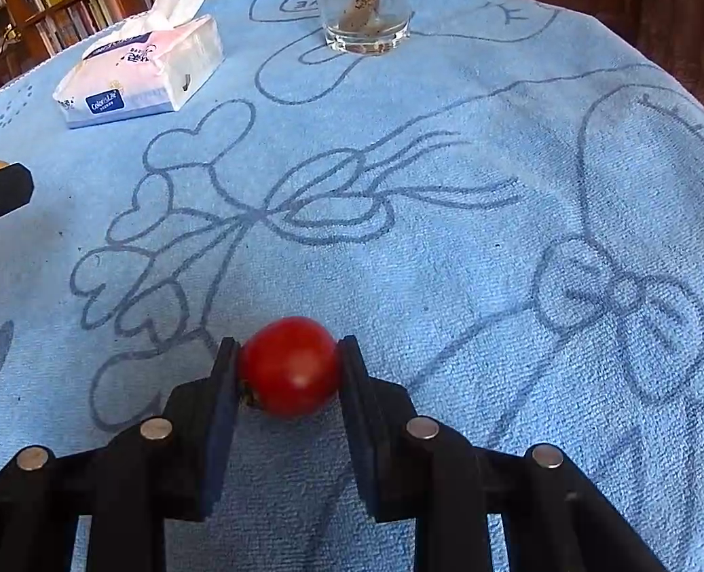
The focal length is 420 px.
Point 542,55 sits 22.4 cm from the camera.
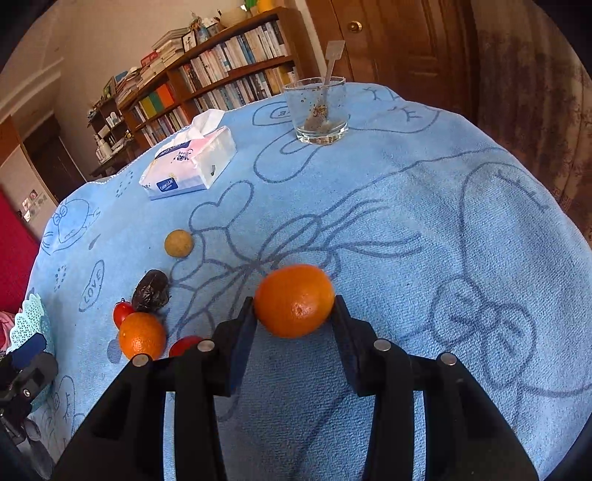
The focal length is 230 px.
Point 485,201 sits 12.0 cm from the camera.
